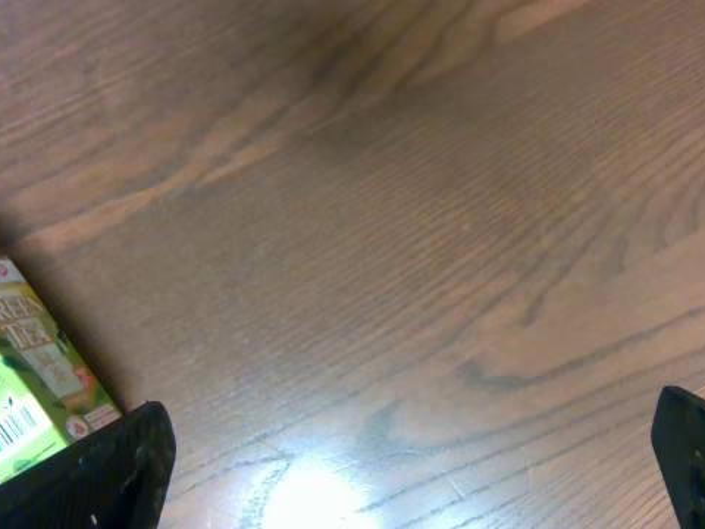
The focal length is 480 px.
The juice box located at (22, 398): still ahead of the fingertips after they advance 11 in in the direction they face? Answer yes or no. no
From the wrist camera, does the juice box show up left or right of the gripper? left
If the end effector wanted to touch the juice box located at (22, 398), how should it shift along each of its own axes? left: 7.5 in, down: 3.5 in and forward: 4.4 in
